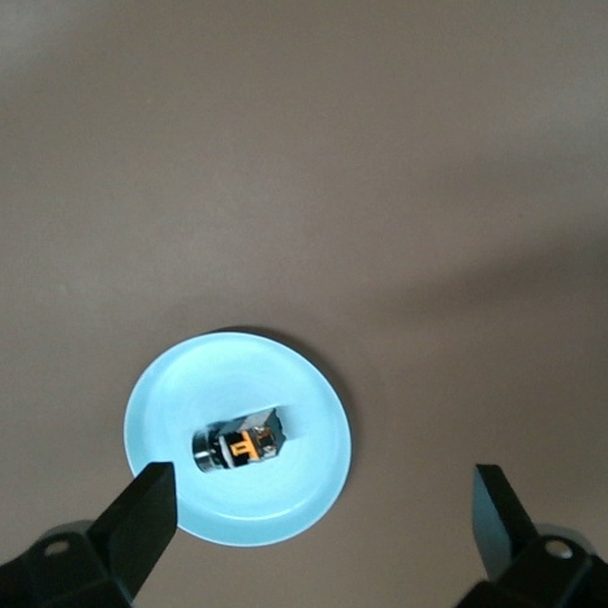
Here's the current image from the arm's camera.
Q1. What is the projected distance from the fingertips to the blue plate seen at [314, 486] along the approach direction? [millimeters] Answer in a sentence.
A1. Along the tool axis, the blue plate seen at [314, 486] sits beyond the tool tip by 246 millimeters.

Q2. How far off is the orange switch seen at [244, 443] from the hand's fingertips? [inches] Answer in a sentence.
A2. The Euclidean distance from the gripper fingertips to the orange switch seen at [244, 443] is 9.4 inches.

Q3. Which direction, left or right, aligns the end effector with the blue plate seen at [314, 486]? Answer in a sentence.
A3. Aligning the TCP with the blue plate seen at [314, 486] requires a shift to the left.

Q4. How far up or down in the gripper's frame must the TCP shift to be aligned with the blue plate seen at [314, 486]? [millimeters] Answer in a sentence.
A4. The gripper's vertical error to the blue plate seen at [314, 486], expressed in its own frame, is 114 millimeters down.

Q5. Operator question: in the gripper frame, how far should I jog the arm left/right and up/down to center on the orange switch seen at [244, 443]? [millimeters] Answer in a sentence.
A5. The in-plane displacement from the gripper axis to the orange switch seen at [244, 443] amounts to 76 millimeters left and 66 millimeters down.

